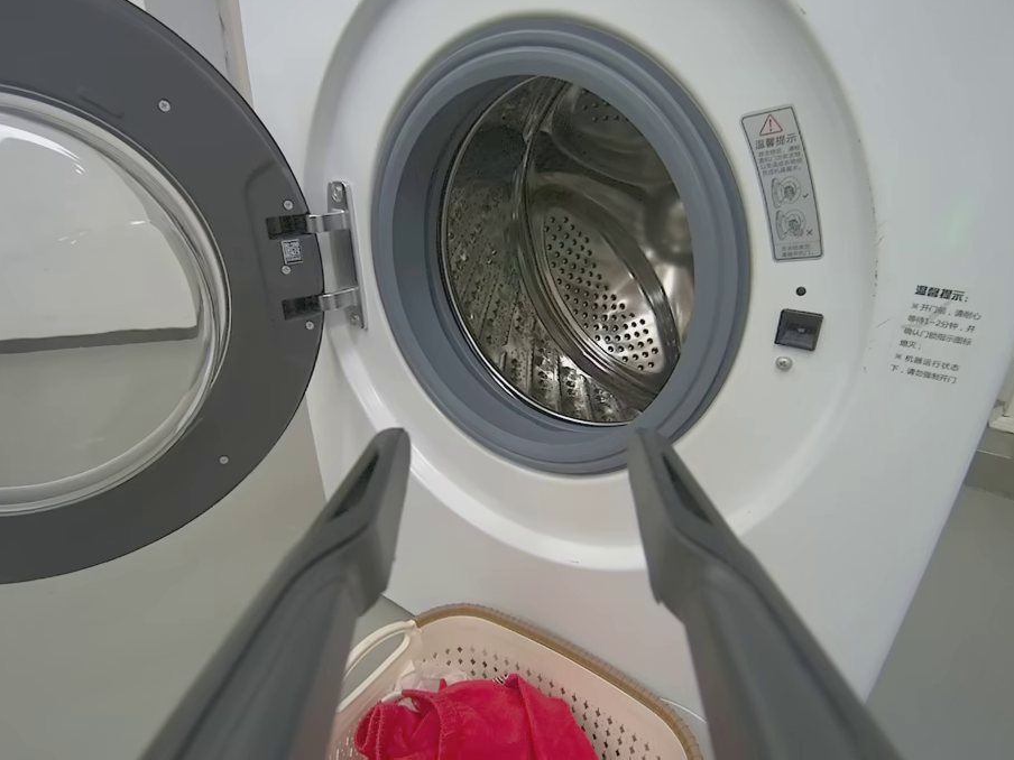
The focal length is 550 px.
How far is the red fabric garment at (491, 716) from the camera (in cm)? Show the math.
Real span ≈ 17.3 cm
Edge pixels: (363, 716), (572, 716)
Span in the image = 572 − 363 = 209 px
Distance = focal length × real span / span in the image = 550 × 17.3 / 209 = 45.5 cm
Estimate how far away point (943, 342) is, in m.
0.257
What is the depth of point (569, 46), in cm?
33.5
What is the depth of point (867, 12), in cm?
23.5
